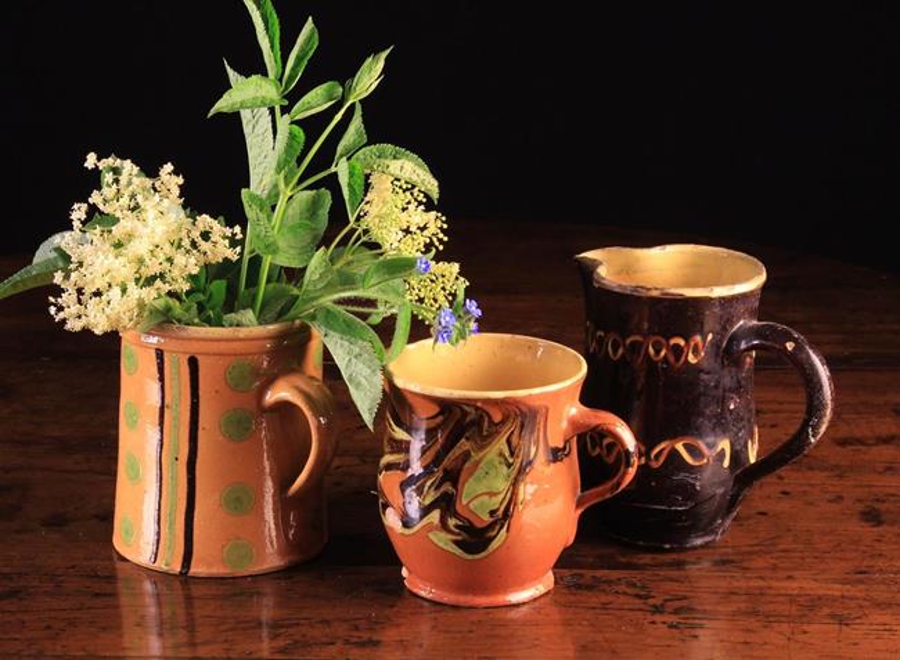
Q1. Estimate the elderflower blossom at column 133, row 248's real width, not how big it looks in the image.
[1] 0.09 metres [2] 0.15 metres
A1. 1

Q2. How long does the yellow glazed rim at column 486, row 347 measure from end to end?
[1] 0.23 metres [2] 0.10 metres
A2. 2

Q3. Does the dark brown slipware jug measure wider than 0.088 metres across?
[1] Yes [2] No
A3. 1

